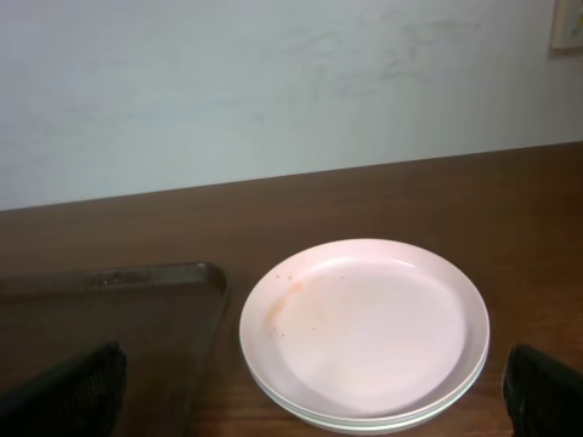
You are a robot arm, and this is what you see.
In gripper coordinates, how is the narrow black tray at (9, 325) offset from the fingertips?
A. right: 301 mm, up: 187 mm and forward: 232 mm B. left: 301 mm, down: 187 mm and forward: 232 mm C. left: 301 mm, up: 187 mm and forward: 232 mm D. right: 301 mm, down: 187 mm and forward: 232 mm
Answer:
B
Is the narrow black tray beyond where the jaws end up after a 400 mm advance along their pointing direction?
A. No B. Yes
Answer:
A
